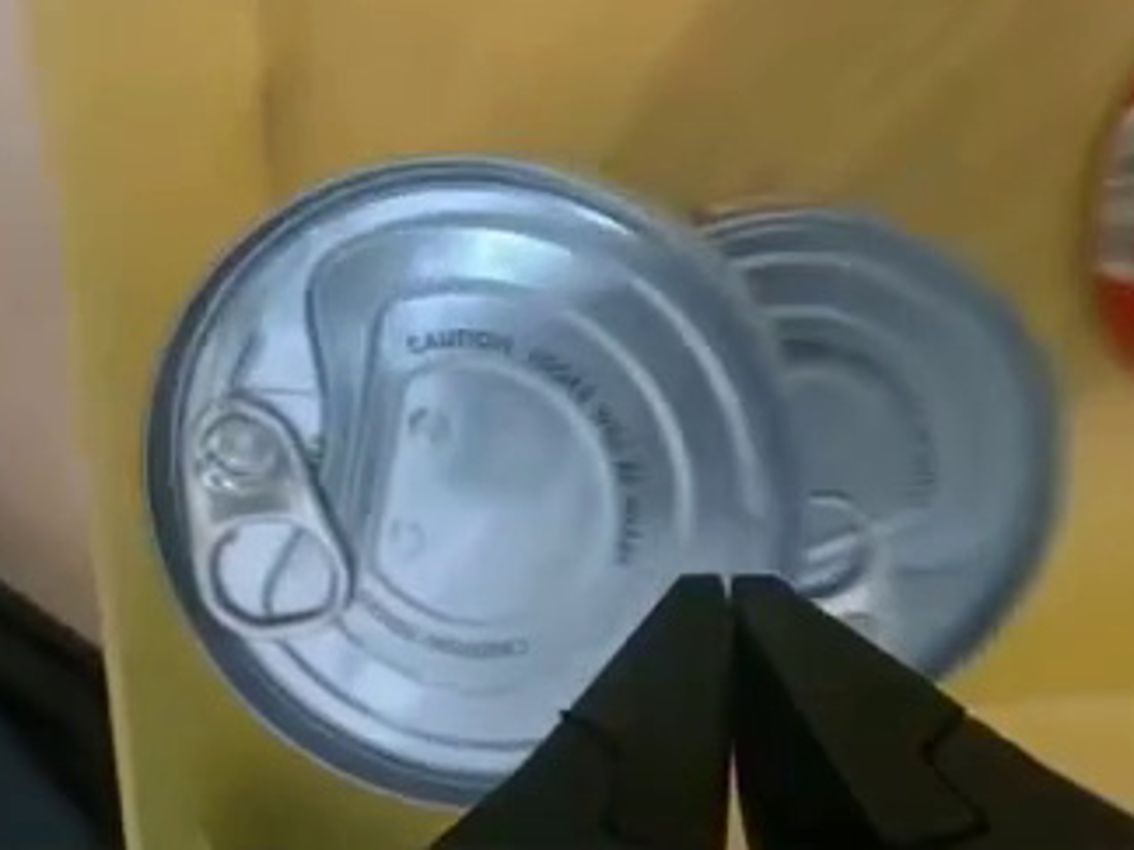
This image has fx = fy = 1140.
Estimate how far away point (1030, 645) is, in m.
0.224
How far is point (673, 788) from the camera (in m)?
0.065
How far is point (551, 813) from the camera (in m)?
0.062
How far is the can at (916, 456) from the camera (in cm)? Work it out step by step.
Real span ≈ 7.3 cm
Edges: (857, 214), (966, 659)
Span in pixels = sqrt((966 - 857)^2 + (659 - 214)^2) = 458 px
Depth = focal length * real span / span in pixels = 1140 * 7.3 / 458 = 18.2 cm
